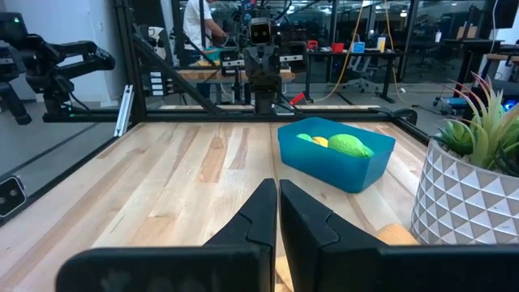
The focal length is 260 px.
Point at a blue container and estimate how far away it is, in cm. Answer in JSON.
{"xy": [350, 173], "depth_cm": 41.3}
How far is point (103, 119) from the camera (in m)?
0.766
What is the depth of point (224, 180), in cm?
46.2
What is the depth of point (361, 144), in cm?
44.1
